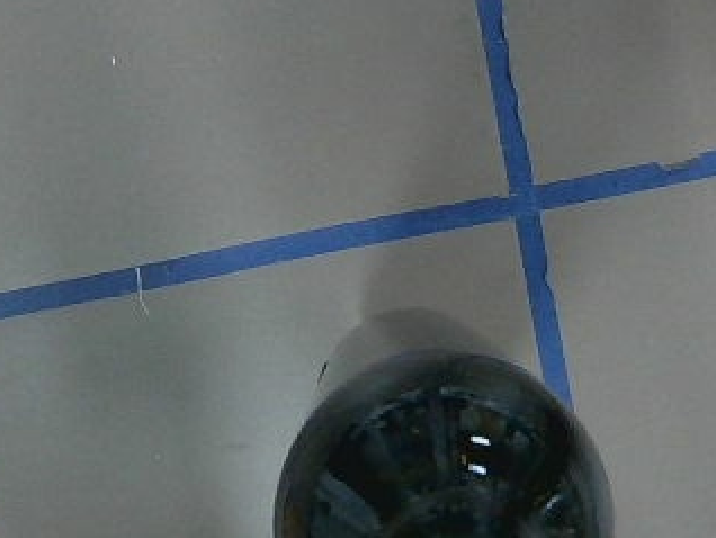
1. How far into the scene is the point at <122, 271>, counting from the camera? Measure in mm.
About 417 millimetres
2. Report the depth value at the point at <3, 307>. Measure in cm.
About 42.0 centimetres
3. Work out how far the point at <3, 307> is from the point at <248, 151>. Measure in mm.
About 115 millimetres
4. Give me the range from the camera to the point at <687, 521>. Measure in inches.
About 16.3 inches
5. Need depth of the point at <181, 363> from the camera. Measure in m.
About 0.418 metres
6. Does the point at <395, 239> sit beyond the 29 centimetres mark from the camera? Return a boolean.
True
